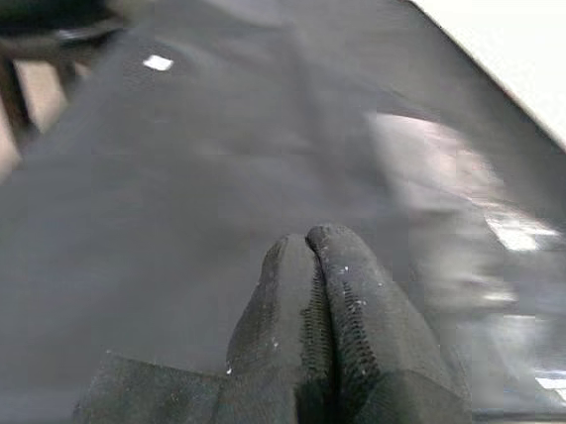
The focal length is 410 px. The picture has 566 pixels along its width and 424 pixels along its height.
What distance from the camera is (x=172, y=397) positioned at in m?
0.06

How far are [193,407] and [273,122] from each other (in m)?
0.24

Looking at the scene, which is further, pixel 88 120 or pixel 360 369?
pixel 88 120

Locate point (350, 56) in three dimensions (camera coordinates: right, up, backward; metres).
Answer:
(0.060, 0.139, -0.355)

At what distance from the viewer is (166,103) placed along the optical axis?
30.6 cm

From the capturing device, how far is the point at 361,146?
0.842 feet

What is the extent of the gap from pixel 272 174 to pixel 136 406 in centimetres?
18.4

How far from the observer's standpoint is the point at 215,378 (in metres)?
0.07

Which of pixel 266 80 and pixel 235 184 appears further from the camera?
pixel 266 80

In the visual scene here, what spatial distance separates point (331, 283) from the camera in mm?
74

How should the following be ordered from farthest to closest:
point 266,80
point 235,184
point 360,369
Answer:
point 266,80 > point 235,184 > point 360,369

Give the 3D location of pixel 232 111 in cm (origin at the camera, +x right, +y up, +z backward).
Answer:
(-3.7, 7.4, -29.3)

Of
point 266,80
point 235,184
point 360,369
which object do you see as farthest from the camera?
point 266,80

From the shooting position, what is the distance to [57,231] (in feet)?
0.69

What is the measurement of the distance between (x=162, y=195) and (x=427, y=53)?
27.5cm

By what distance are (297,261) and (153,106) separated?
26.3 centimetres

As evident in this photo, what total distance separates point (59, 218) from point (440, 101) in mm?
266

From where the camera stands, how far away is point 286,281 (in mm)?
72

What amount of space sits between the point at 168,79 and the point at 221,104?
0.221ft

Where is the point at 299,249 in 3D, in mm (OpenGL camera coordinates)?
(3, -8, -83)

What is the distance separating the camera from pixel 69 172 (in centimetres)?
24.7

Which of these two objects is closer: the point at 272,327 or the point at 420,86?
the point at 272,327

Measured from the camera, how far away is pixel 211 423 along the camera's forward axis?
2.29 inches
